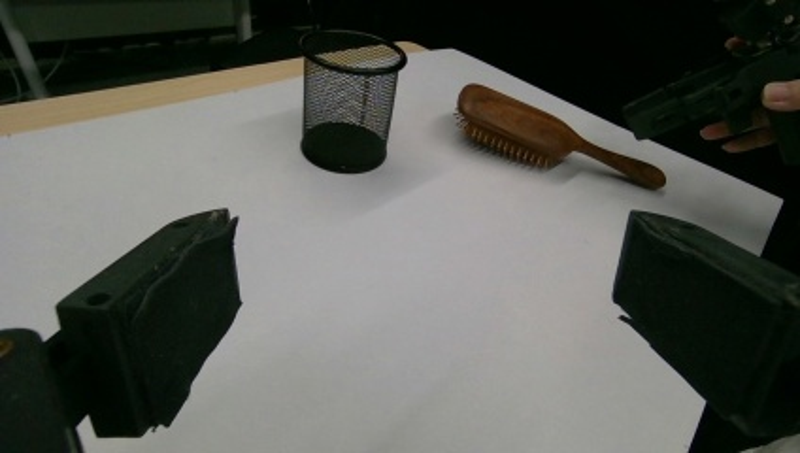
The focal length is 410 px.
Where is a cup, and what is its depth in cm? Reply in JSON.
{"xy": [336, 127], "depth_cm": 34.4}
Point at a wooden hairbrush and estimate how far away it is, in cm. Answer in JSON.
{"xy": [523, 134], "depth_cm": 41.6}
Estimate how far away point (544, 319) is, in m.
0.29
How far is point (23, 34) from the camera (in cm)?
124.5
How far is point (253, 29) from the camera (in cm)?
215.2
